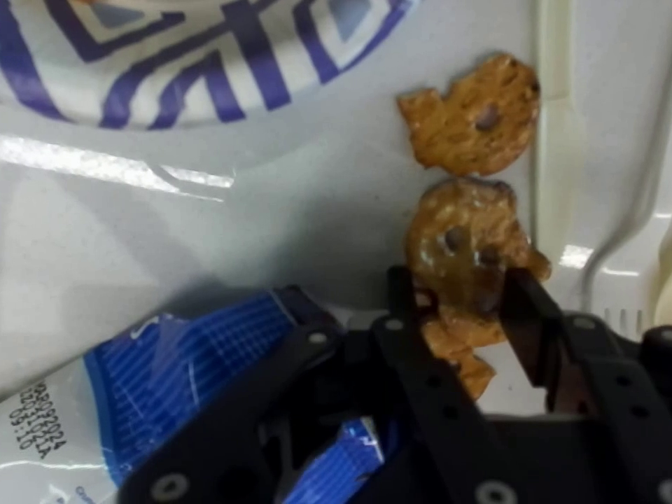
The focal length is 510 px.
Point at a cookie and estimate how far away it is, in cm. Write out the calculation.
Location: (473, 128)
Edge pixels: (413, 150), (539, 94)
Span in pixels = √((539 − 413)² + (150 − 94)²) = 138 px
Actual span ≈ 4.2 cm
Depth = focal length × actual span ÷ span in pixels = 510 × 4.2 ÷ 138 = 15.5 cm
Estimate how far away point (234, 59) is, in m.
0.113
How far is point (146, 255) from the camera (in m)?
0.157
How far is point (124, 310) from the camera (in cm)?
16.2
